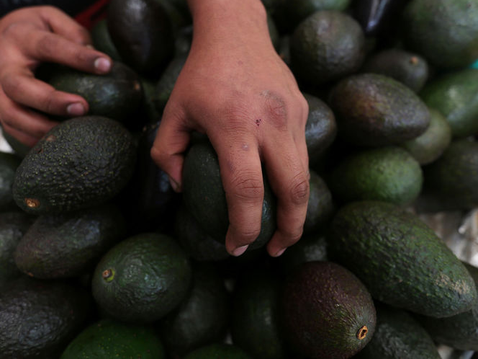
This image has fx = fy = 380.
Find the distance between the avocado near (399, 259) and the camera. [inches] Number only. 9.9
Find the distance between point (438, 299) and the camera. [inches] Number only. 9.6
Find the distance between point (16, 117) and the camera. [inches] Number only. 11.6
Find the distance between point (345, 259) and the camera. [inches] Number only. 10.8
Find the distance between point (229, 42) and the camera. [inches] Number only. 10.0
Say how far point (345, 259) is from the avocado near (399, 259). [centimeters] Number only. 3.7
